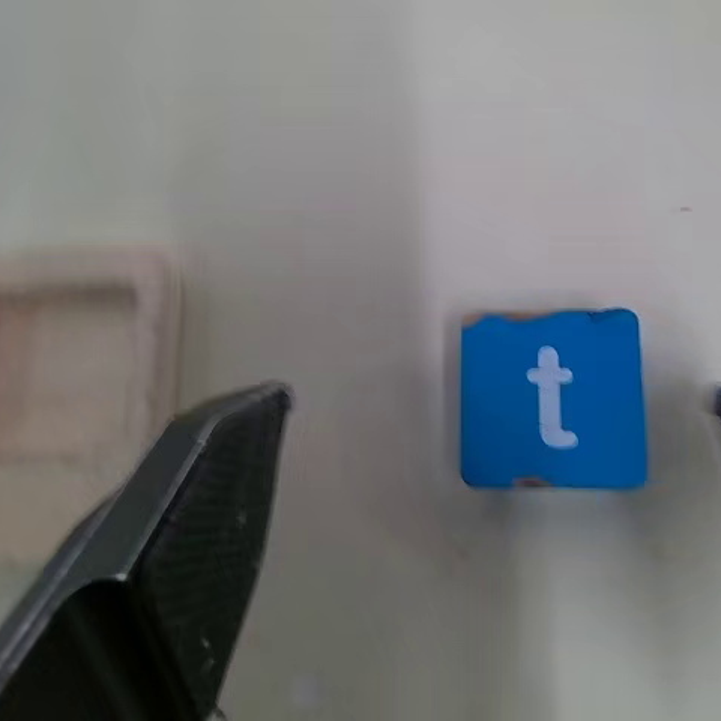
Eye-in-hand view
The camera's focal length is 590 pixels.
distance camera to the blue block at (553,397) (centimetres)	9.9
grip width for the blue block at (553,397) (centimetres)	3.0
